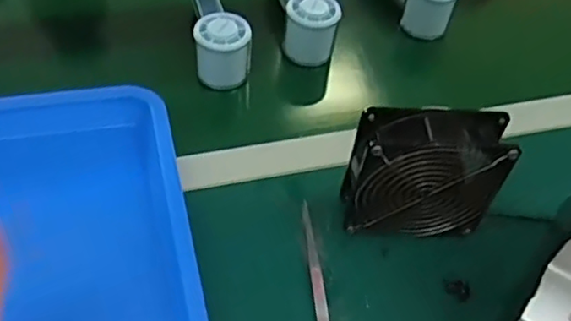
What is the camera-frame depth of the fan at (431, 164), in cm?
52.3
